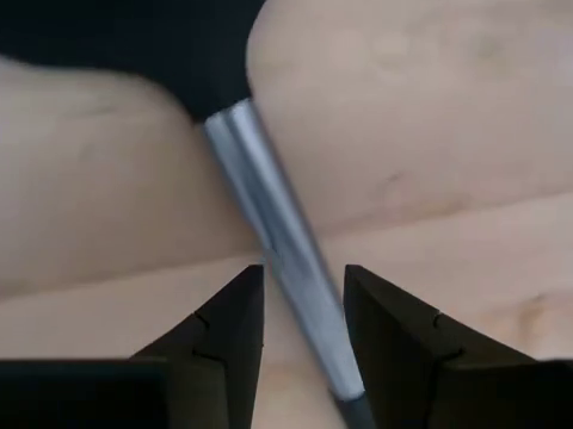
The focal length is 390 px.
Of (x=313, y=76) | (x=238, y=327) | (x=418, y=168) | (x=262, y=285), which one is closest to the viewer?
(x=238, y=327)

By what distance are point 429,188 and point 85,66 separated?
11.7cm

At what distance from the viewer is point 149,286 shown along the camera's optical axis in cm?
12.6

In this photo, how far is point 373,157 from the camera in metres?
0.13

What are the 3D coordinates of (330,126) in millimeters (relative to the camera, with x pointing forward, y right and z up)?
(125, 14, 28)

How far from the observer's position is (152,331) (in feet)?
0.43

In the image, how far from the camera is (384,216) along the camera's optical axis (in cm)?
14.1

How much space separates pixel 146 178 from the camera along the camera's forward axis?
11.4 centimetres

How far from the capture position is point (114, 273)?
0.12 meters

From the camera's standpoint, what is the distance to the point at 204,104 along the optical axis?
11.0 cm

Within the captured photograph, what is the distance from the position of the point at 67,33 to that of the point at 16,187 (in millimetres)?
45

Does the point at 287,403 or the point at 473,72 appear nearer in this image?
the point at 473,72

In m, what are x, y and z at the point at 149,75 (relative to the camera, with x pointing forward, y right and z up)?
(0.105, -0.038, 0.038)

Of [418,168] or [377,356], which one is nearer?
[377,356]

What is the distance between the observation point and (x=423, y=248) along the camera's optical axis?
151 millimetres

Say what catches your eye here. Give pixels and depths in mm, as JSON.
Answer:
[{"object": "metal shaft", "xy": [273, 238], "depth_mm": 120}]

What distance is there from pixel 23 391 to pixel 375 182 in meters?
0.12

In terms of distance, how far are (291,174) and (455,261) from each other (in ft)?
0.26
